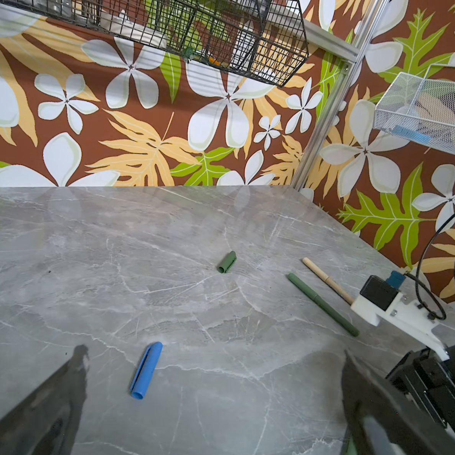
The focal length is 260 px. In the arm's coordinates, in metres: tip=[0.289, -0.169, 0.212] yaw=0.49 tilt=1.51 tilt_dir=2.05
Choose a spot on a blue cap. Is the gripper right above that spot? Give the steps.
Blue cap: at (146, 371)
Spot straight below the gripper: below the image
Error right in the image ≈ -0.021 m
Error up in the image ≈ 0.111 m
Image right, in the arm's axes = (cos(yaw), sin(yaw)) = (cos(0.49), sin(0.49)) = (0.882, 0.471)
Image up, in the arm's axes = (-sin(yaw), cos(yaw)) = (-0.471, 0.882)
Move = error right × image right + error up × image up = -0.021 × (0.882, 0.471) + 0.111 × (-0.471, 0.882) = (-0.071, 0.088) m
Goal = tip + move = (0.289, -0.169) + (-0.071, 0.088) = (0.218, -0.081) m
Length of the move = √((-0.071)² + 0.088²) = 0.113 m
Lined up (within 0.02 m)? 0.113 ≥ 0.02, so no
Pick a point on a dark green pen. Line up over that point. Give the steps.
Dark green pen: at (322, 304)
Spot straight below the gripper: below the image
Error right in the image ≈ 0.249 m
Error up in the image ≈ 0.264 m
Image right, in the arm's axes = (cos(yaw), sin(yaw)) = (cos(0.49), sin(0.49)) = (0.882, 0.471)
Image up, in the arm's axes = (-sin(yaw), cos(yaw)) = (-0.471, 0.882)
Move = error right × image right + error up × image up = 0.249 × (0.882, 0.471) + 0.264 × (-0.471, 0.882) = (0.095, 0.350) m
Goal = tip + move = (0.289, -0.169) + (0.095, 0.350) = (0.384, 0.181) m
Length of the move = √(0.095² + 0.350²) = 0.363 m
Lined up before moving (within 0.02 m)? 0.363 ≥ 0.02, so no
